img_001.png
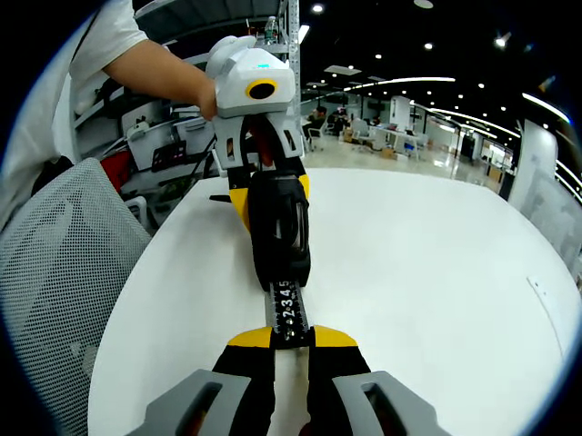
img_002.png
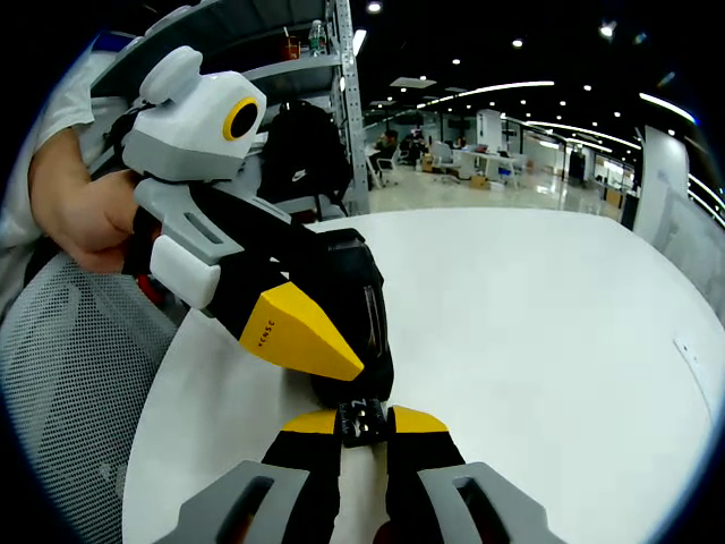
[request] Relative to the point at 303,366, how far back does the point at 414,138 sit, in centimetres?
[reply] 476.9
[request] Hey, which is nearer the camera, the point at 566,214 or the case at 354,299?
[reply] case at 354,299
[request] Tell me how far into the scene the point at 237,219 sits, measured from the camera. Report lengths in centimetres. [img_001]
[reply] 29.2
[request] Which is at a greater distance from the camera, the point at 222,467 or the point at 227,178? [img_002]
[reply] point at 227,178
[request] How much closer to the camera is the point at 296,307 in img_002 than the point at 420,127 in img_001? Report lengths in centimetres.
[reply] 406.0
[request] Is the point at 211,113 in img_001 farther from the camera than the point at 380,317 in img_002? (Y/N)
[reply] Y
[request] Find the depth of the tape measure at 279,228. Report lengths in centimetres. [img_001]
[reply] 15.5
